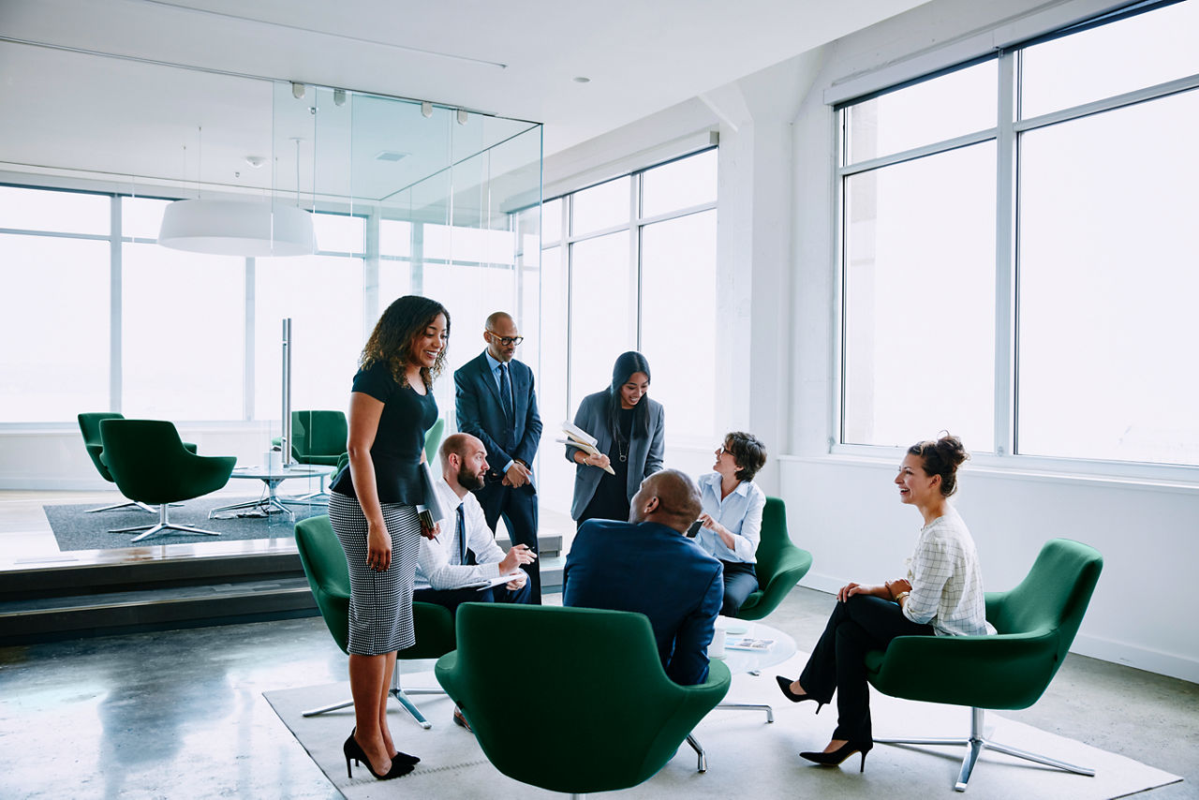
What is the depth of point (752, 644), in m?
3.290
